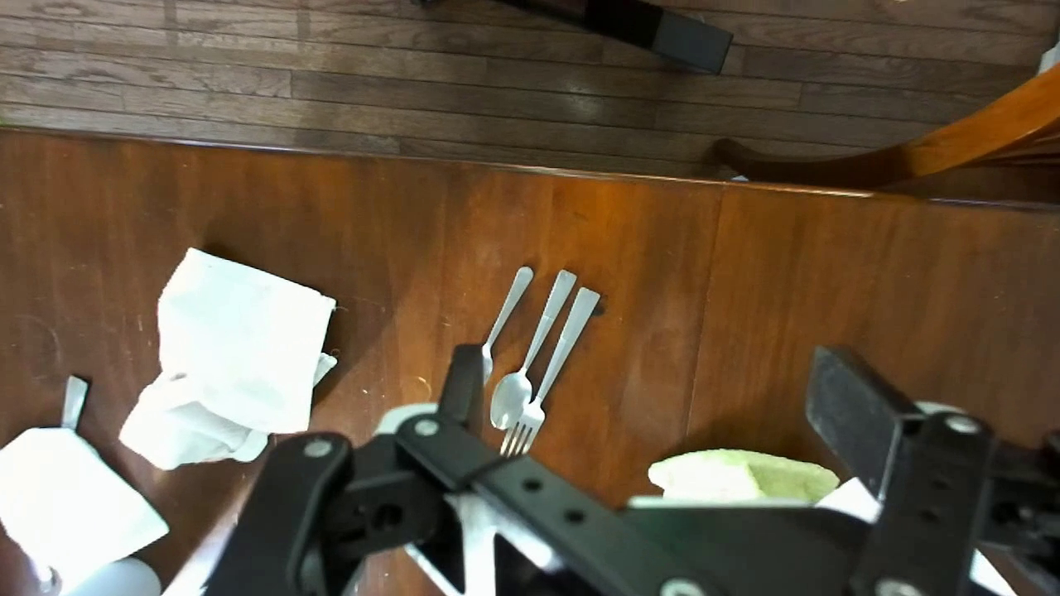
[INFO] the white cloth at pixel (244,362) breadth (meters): 0.136
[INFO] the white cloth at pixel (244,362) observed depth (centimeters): 55.0
